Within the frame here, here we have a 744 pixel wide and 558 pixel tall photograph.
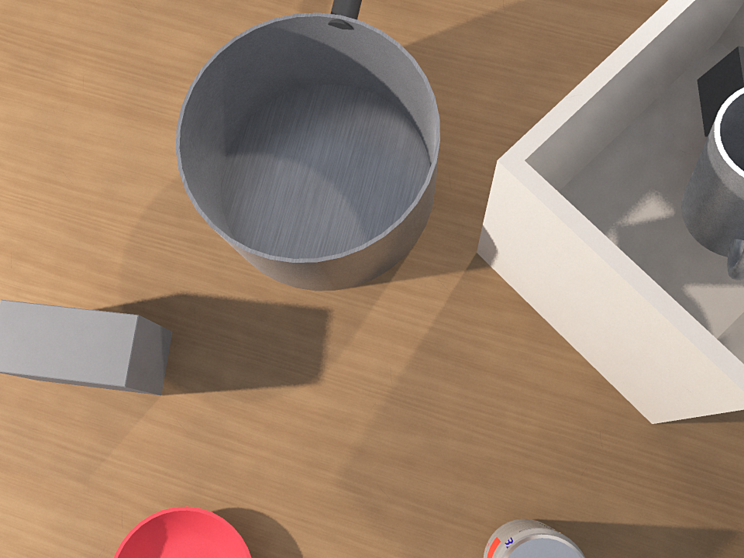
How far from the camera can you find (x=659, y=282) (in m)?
0.675

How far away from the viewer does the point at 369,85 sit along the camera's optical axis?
2.355 feet

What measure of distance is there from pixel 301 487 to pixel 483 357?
7.27 inches

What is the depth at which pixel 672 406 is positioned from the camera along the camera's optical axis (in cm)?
57.2

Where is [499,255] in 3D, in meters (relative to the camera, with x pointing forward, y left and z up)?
(0.640, -0.101, 0.019)

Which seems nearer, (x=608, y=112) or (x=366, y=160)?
(x=608, y=112)

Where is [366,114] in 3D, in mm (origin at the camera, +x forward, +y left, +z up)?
(725, 5, 148)

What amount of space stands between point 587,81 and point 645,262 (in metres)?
0.241

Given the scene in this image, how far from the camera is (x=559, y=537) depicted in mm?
539

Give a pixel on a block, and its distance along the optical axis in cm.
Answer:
(83, 347), 61.4 cm

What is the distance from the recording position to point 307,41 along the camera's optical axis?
2.172 ft

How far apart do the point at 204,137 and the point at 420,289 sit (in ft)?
0.723

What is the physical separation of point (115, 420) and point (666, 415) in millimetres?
445

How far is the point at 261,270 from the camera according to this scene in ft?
2.249

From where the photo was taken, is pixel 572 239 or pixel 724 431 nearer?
pixel 572 239

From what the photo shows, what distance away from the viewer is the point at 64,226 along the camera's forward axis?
726mm

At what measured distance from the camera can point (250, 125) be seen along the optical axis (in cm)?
73.1

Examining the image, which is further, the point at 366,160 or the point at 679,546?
the point at 366,160
